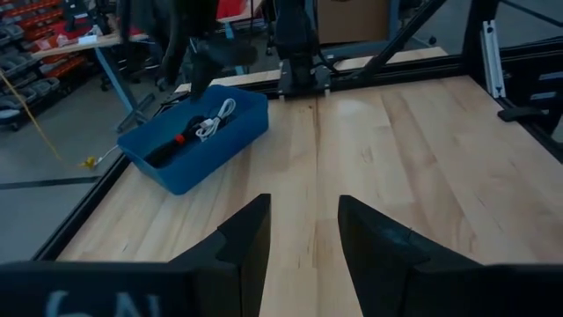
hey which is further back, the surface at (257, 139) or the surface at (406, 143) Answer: The surface at (257, 139)
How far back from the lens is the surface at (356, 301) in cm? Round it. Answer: Approx. 30 centimetres
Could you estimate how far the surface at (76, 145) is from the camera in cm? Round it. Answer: Approx. 275 centimetres
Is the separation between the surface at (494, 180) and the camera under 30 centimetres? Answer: No
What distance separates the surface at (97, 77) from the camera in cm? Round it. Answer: Approx. 433 centimetres
